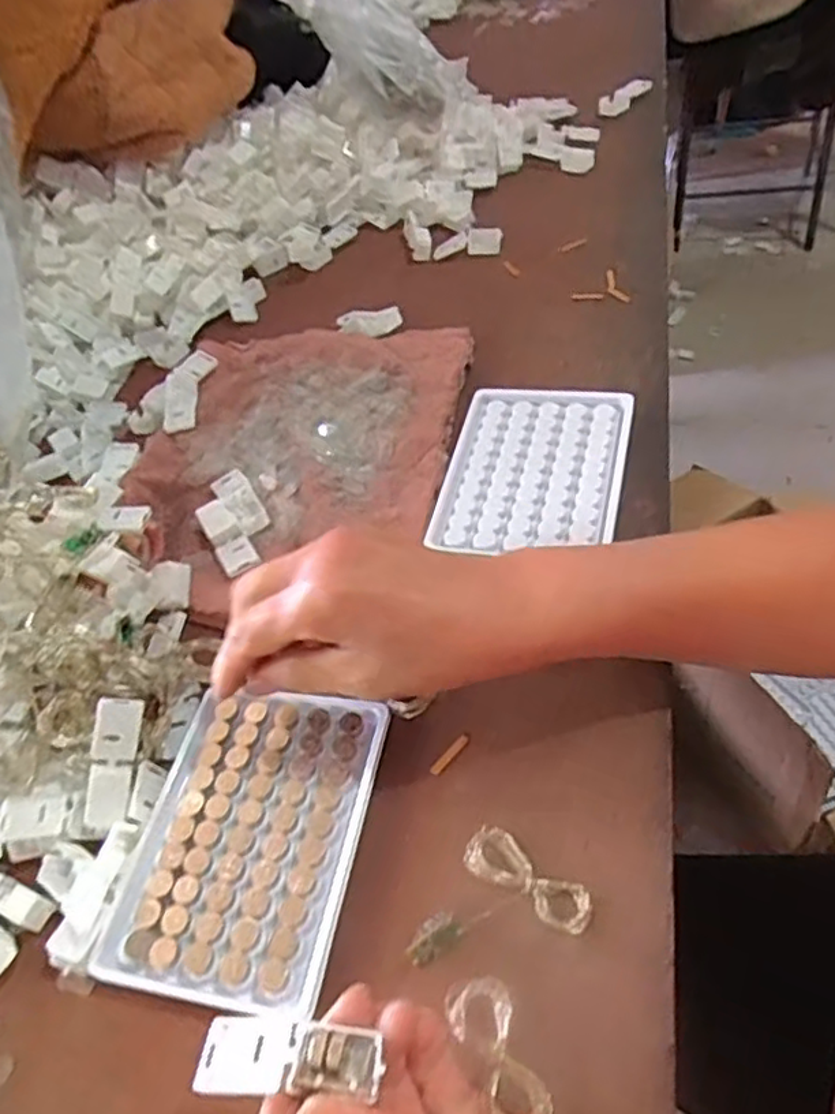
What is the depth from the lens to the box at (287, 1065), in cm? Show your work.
Edge pixels: (199, 1055), (384, 1064)
Actual size parallel to the image plane ≈ 5.5 cm
Size in the image = √((384 − 199)² + (1064 − 1055)²) = 185 px
Focal length ≈ 780 px
Distance = focal length × actual size ÷ size in the image = 780 × 5.5 ÷ 185 = 23.2 cm
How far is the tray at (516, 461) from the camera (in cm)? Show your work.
Edge pixels: (445, 474), (624, 474)
Actual size parallel to the image plane ≈ 10.1 cm
Size in the image = 624 − 445 = 179 px
Distance = focal length × actual size ÷ size in the image = 780 × 10.1 ÷ 179 = 44.0 cm
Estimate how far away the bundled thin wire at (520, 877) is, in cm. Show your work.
Edge pixels: (469, 839), (590, 922)
Actual size parallel to the image plane ≈ 5.7 cm
Size in the image = √((590 − 469)² + (922 − 839)²) = 147 px
Distance = focal length × actual size ÷ size in the image = 780 × 5.7 ÷ 147 = 30.2 cm
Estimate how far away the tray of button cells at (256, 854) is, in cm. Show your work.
Edge pixels: (281, 695), (201, 1006)
Actual size parallel to the image plane ≈ 13.7 cm
Size in the image = √((281 − 201)² + (1006 − 695)²) = 321 px
Distance = focal length × actual size ÷ size in the image = 780 × 13.7 ÷ 321 = 33.3 cm
